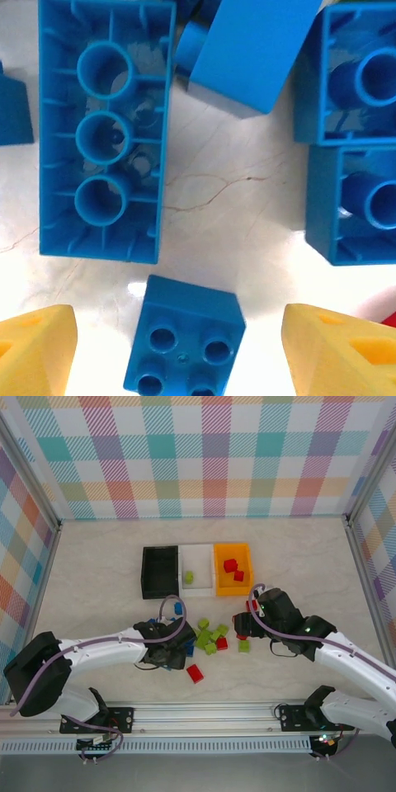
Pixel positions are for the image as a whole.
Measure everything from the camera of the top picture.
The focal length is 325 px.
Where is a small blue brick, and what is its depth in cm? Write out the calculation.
Location: (185, 341)
Edge pixels: (136, 332), (235, 356)
Size in pixels = sqrt((235 - 136)^2 + (356 - 332)^2) = 102 px
True size: about 3.0 cm
Depth = focal length * true size / size in pixels = 325 * 3.0 / 102 = 9.6 cm
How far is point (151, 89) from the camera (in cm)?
9.4
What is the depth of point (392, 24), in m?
0.081
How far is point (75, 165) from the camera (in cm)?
9.8
